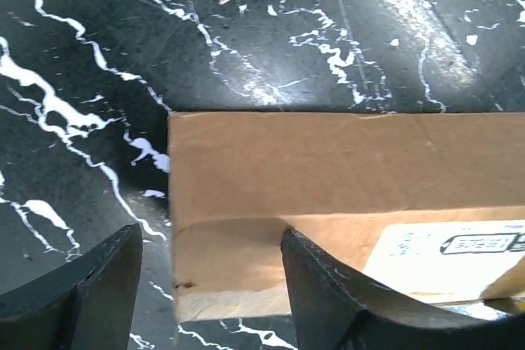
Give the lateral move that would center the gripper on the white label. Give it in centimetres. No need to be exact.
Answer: right by 9
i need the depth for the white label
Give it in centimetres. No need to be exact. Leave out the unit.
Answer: 16
